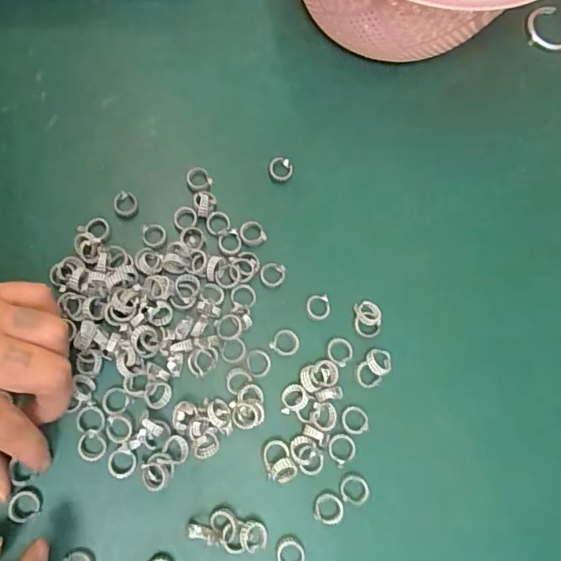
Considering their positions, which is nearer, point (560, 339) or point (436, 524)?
point (436, 524)

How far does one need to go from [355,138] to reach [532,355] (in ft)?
0.48

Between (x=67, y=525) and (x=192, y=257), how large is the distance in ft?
0.43

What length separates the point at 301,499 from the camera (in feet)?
0.80

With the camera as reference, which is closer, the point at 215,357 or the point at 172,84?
the point at 215,357

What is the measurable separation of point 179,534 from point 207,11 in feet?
0.92

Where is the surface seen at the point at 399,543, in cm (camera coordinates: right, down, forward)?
(5.2, 11.7, 24.9)

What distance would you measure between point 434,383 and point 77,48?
263mm

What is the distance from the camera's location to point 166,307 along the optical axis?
24.6 cm

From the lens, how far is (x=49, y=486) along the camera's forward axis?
0.23 metres

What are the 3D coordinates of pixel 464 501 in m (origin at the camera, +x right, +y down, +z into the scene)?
(0.084, 0.102, 0.259)

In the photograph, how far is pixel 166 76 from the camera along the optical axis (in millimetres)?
282

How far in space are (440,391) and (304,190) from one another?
123mm

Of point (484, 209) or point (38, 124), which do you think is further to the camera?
point (484, 209)

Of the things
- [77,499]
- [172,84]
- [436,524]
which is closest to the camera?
[77,499]

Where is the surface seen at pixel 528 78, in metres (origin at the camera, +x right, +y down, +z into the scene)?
(0.147, -0.122, 0.316)

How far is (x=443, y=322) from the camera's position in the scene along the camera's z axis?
27.6 cm

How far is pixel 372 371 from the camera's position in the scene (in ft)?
0.85

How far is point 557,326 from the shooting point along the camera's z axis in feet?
0.94

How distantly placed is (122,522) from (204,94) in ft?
0.72

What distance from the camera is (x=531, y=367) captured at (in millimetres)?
279

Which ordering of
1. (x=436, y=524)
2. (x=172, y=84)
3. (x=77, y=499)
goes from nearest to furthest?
1. (x=77, y=499)
2. (x=436, y=524)
3. (x=172, y=84)

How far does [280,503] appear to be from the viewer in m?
0.24
